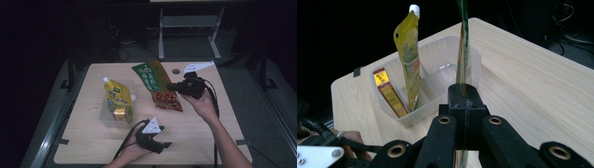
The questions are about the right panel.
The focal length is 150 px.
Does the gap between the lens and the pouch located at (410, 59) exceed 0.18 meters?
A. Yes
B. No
A

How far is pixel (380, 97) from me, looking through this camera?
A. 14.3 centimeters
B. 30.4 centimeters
B

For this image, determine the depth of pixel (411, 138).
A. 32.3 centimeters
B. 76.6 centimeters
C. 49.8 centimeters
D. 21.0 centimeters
A

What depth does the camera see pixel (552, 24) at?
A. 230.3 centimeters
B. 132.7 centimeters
B

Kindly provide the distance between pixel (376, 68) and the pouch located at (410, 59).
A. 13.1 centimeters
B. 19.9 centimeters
A

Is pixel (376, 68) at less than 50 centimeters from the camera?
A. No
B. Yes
B

